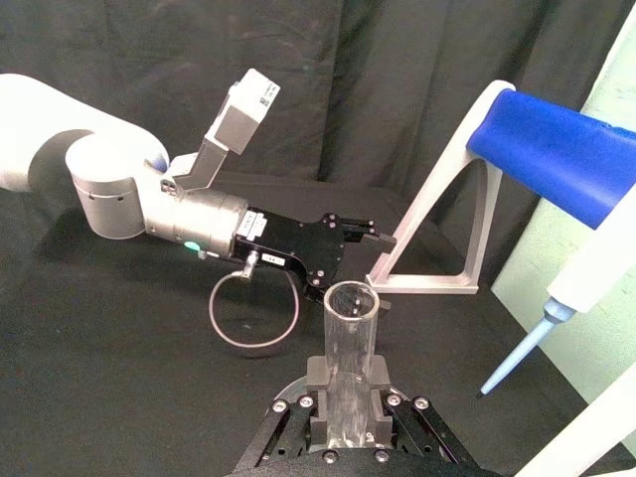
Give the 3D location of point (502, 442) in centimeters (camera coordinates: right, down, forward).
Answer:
(17.1, 18.8, 35.7)

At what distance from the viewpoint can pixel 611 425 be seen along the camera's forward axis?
0.766 ft

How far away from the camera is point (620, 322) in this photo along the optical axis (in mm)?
672

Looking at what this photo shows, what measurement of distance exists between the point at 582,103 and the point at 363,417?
0.852 m

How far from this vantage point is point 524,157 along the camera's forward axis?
0.352 meters

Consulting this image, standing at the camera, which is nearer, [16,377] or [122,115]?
[16,377]

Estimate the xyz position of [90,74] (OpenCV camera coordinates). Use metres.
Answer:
(-0.388, -0.284, 0.664)

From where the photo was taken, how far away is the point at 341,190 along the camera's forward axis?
795mm

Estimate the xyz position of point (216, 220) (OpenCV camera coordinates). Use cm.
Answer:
(-8.8, -1.7, 34.0)

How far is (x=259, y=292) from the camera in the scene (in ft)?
1.533

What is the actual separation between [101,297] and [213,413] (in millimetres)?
187

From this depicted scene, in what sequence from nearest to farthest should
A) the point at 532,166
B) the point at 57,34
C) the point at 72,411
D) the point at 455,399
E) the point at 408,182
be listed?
1. the point at 72,411
2. the point at 532,166
3. the point at 455,399
4. the point at 57,34
5. the point at 408,182

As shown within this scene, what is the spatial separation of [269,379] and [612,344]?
653mm

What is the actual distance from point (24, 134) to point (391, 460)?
0.379 metres

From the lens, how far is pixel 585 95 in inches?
29.29

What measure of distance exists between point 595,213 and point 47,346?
0.466 meters

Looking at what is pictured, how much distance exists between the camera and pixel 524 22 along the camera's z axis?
68.7 cm

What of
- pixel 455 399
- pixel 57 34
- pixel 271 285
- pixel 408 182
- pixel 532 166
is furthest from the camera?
pixel 408 182

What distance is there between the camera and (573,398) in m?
0.420

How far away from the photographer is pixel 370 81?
28.75 inches

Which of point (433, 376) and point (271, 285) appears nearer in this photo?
point (433, 376)

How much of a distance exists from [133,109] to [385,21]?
1.553 feet

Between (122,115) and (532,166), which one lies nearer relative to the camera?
(532,166)
